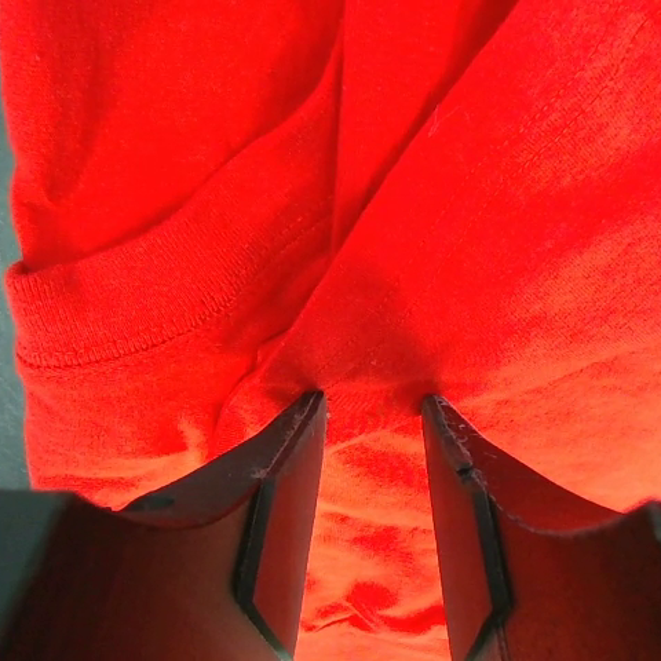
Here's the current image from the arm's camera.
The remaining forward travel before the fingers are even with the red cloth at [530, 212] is 15 millimeters.
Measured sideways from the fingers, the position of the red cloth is 35 millimeters right.
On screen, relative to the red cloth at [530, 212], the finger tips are lower.
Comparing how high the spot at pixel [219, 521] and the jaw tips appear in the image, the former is lower.
